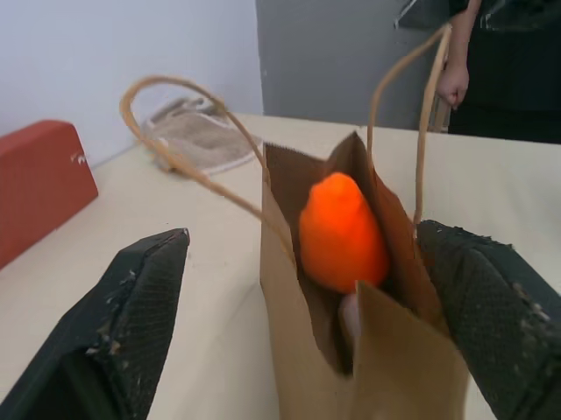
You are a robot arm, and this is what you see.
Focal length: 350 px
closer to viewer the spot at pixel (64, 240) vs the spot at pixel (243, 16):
The spot at pixel (64, 240).
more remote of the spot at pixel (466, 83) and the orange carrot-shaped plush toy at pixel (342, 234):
The spot at pixel (466, 83).
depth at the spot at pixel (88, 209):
0.491 m.
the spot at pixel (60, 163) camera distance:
0.449 m.
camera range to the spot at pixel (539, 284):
0.063 m.
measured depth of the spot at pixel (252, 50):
0.931 m.
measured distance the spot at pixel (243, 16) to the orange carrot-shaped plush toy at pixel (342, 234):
0.853 m.
